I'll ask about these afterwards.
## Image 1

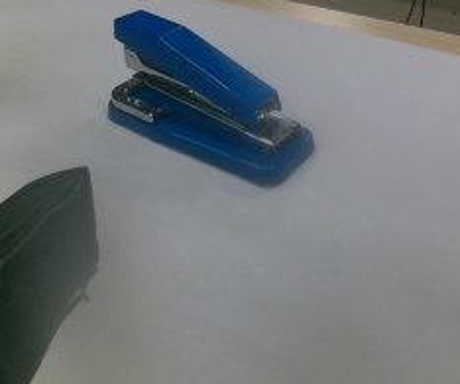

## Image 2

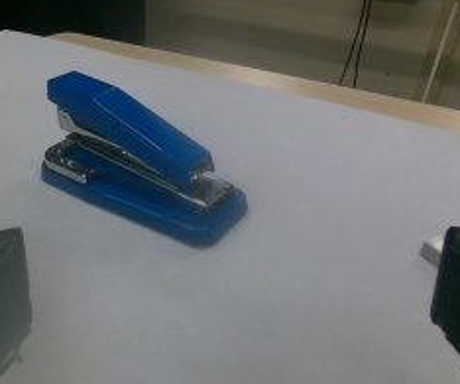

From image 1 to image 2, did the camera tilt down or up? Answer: up
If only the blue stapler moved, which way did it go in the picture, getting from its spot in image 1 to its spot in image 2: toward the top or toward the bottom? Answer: toward the bottom
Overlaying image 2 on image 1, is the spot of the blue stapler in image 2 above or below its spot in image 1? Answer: below
